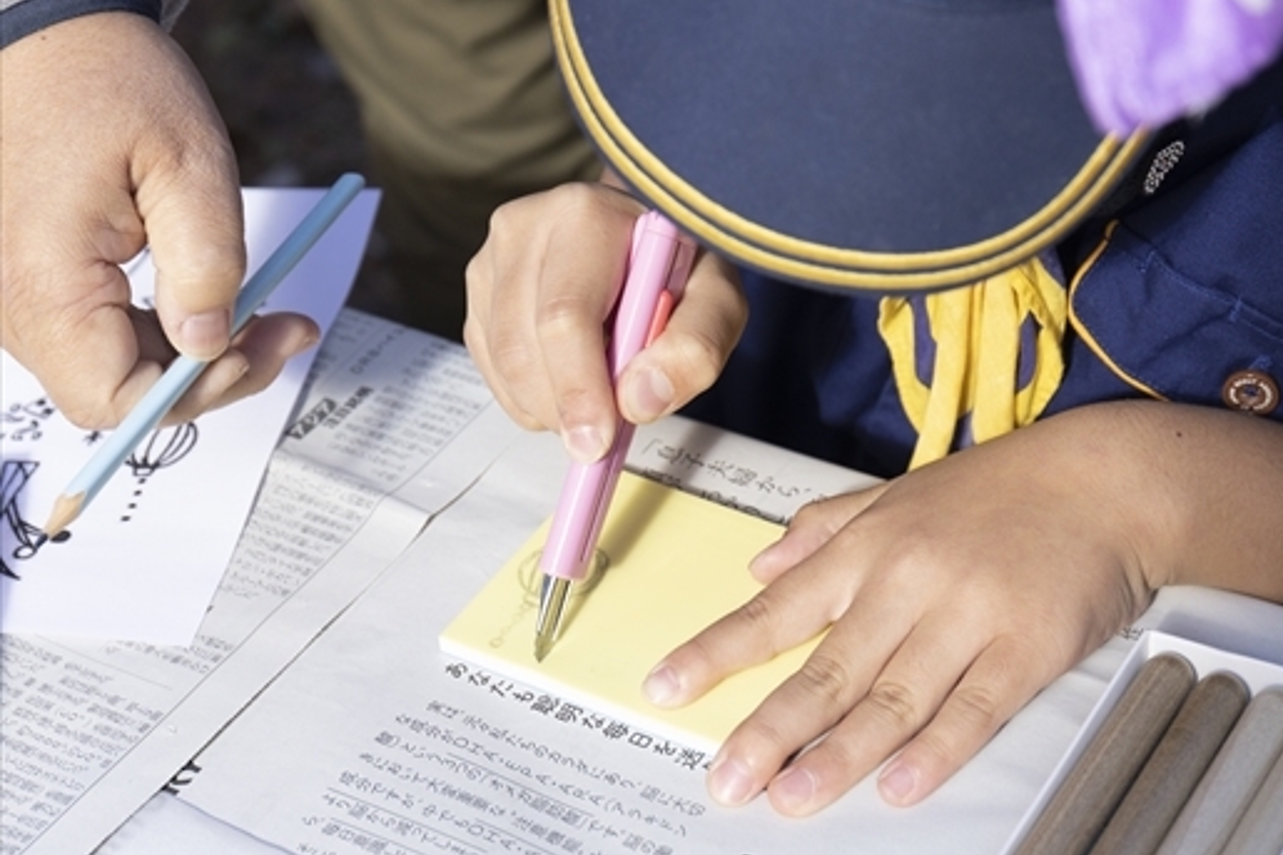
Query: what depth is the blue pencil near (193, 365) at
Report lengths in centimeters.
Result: From where the picture was taken, the blue pencil near (193, 365) is about 66.2 centimeters away.
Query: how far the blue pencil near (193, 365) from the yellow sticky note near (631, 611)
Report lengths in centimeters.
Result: Between the blue pencil near (193, 365) and the yellow sticky note near (631, 611), the distance is 14.2 centimeters.
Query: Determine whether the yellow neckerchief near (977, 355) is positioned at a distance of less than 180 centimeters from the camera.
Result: yes
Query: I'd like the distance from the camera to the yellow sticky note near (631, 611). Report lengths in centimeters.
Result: Along the camera's viewing axis, the yellow sticky note near (631, 611) is 66.1 centimeters out.
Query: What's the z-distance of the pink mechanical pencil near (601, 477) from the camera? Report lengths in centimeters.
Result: The pink mechanical pencil near (601, 477) sits 66.0 centimeters from the camera.
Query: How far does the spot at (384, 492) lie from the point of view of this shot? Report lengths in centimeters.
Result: The distance between the lens and the spot at (384, 492) is 70.4 centimeters.
